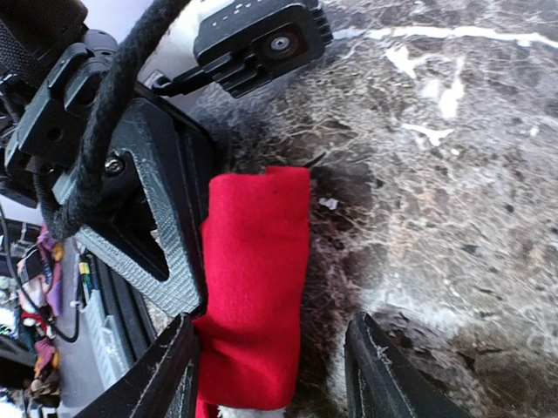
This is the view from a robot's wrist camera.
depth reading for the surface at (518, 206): 2.6 in
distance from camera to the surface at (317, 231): 4.5 in
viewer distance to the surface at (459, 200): 3.2 in
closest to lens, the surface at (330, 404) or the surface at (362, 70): the surface at (330, 404)
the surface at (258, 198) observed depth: 3.2 in
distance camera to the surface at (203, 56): 4.0 in
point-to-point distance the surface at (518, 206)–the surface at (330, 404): 3.6 in
